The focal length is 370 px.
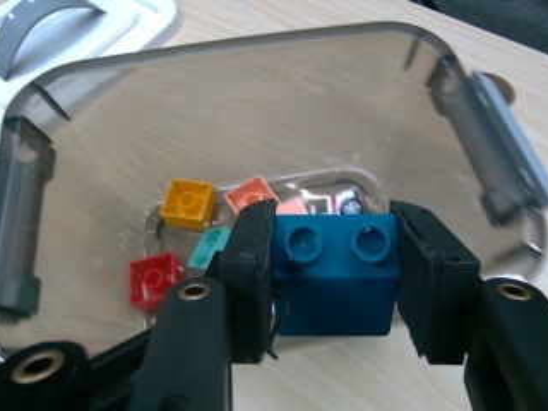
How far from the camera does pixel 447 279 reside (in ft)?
0.227

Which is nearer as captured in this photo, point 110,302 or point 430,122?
point 430,122

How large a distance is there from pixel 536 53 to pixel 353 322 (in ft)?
1.395

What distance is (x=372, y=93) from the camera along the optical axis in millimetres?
249

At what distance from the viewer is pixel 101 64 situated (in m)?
0.209

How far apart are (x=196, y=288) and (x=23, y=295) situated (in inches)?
5.34

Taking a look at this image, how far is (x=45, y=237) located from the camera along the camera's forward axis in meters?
0.195

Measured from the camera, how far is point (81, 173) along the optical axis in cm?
23.9

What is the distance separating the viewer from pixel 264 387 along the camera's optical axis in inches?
9.72

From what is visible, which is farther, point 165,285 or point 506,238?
point 165,285

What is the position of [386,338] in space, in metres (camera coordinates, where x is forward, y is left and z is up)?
(0.256, -0.079, -0.093)

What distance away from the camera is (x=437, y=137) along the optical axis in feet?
0.715

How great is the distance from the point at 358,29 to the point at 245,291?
19.2cm

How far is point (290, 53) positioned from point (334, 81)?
0.123 feet

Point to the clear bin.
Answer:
(452,95)

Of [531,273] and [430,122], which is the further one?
[430,122]

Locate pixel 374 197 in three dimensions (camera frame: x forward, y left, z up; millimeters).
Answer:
(305, -84, 6)

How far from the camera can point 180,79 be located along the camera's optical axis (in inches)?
8.93
